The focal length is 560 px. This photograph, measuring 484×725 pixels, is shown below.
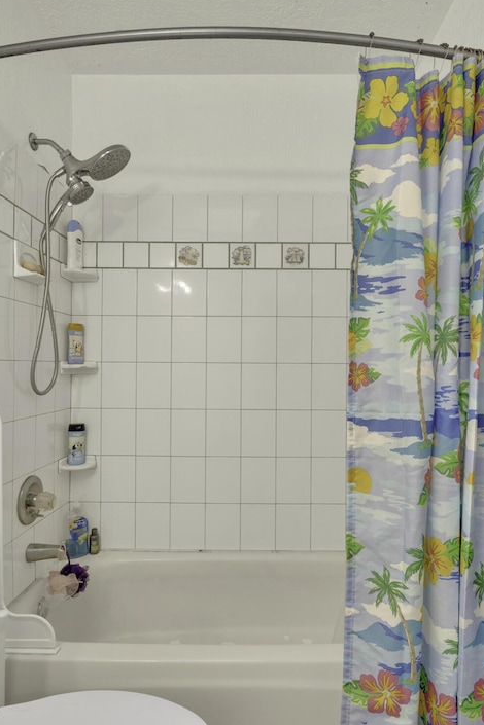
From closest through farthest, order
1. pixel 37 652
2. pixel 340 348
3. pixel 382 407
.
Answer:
1. pixel 382 407
2. pixel 37 652
3. pixel 340 348

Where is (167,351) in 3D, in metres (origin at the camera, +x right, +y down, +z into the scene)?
(-0.30, -0.05, 2.29)

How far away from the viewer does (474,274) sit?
1.24 metres

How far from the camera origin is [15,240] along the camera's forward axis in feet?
5.88

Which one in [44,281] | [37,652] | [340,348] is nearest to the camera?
[37,652]

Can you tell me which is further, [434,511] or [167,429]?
[167,429]

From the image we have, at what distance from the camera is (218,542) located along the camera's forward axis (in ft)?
7.41

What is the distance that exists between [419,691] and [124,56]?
2288mm

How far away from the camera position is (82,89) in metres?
2.31

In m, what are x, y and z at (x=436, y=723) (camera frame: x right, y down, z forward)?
(0.43, 0.80, 1.22)

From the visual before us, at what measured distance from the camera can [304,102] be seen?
2273 millimetres

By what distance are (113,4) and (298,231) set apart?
1.01 metres

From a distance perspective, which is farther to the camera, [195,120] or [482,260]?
[195,120]

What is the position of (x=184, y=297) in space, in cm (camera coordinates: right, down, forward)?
(-23, -26, 228)

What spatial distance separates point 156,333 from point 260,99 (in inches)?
41.2

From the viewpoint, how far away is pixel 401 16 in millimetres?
1902

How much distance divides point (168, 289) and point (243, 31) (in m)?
1.17

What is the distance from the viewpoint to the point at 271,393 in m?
2.27

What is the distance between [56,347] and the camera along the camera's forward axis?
1896mm

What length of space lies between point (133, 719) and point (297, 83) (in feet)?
7.30

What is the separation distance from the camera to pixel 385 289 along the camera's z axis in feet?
3.99

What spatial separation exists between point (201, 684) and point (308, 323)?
135 centimetres
